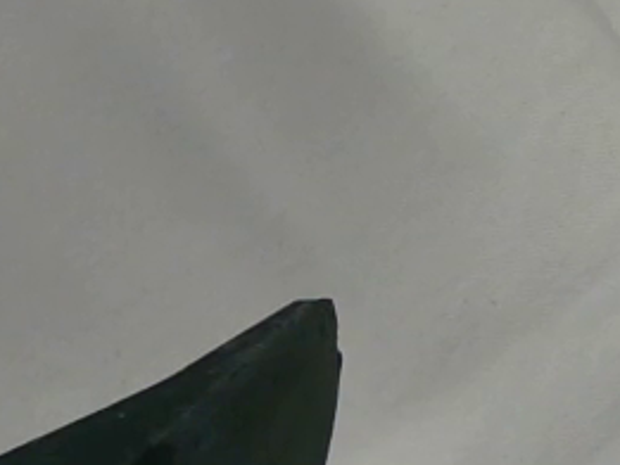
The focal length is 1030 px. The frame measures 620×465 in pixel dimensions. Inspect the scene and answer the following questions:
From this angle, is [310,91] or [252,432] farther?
[310,91]

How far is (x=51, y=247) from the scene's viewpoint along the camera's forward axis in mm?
239

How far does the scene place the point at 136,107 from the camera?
23.5cm

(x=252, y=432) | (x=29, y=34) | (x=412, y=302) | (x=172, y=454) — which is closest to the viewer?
(x=172, y=454)

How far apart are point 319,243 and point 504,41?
65 mm

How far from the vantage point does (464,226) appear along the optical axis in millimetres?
250

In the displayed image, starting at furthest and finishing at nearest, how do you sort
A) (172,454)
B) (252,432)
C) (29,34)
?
(29,34)
(252,432)
(172,454)

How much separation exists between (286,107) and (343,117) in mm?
13

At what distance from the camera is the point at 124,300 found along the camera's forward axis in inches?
9.59

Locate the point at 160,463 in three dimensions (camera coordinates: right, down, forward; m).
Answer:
(-0.012, 0.020, 0.094)

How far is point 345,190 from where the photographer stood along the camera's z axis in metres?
0.245

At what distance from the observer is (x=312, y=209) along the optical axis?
0.245 metres

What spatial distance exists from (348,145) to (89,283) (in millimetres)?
63

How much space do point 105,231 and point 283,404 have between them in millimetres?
121

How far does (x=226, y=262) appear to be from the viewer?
9.63 inches

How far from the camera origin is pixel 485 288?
0.254 m

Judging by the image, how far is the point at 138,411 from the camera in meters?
0.108

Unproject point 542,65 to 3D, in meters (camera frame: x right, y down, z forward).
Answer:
(0.056, -0.041, 0.244)

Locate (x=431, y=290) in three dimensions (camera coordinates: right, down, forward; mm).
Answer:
(30, 14, 252)

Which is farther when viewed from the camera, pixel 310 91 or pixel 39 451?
pixel 310 91

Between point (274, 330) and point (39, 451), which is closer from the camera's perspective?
point (39, 451)

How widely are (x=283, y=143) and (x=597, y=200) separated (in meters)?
0.079
